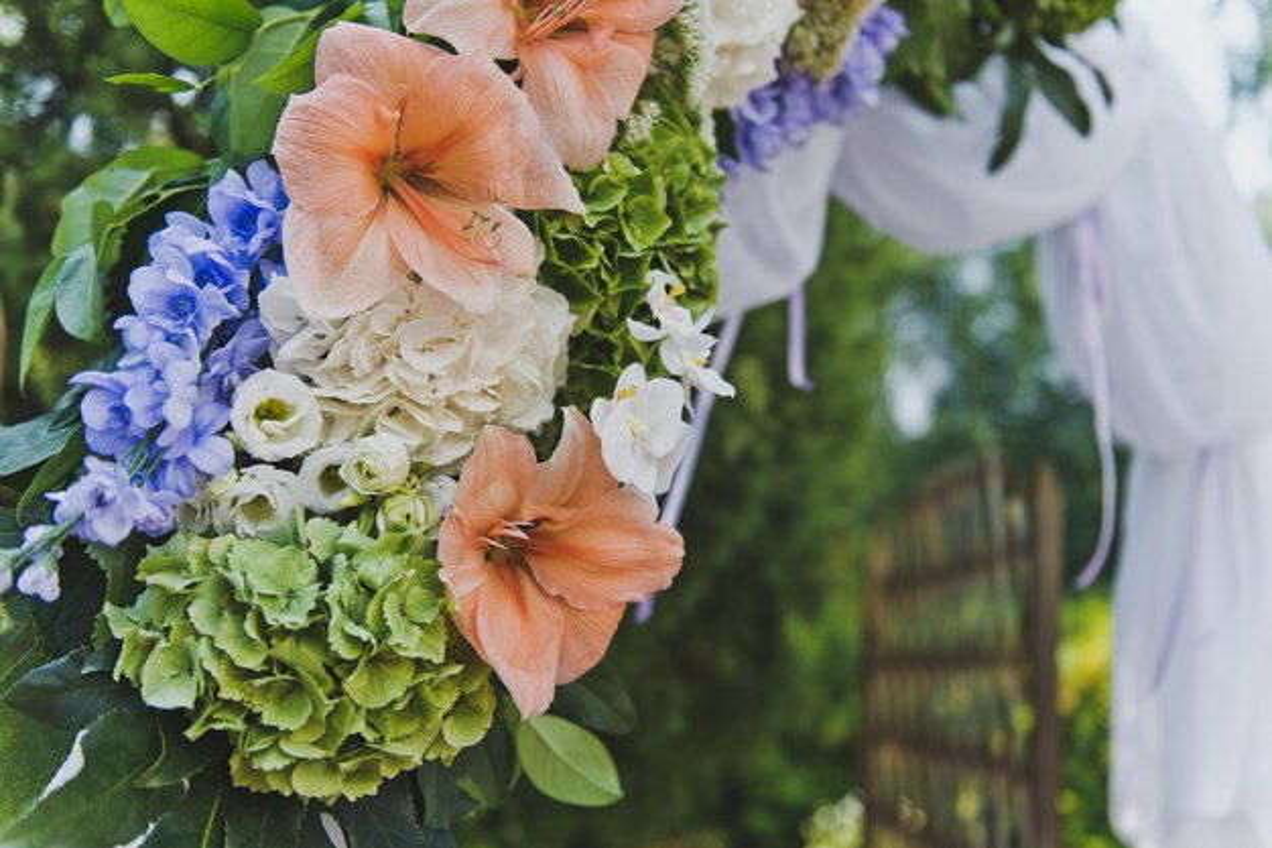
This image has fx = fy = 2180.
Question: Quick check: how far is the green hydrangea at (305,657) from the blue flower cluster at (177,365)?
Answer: 15.0cm

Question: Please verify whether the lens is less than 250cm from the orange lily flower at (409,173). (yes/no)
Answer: Yes

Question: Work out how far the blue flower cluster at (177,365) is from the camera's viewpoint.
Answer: 102.3cm

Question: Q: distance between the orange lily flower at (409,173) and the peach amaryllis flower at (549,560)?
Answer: 20.1cm

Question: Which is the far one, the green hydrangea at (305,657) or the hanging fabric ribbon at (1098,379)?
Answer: The hanging fabric ribbon

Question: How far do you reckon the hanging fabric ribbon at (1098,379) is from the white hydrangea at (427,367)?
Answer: 99.6cm

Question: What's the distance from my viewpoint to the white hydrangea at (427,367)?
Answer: 105.7cm

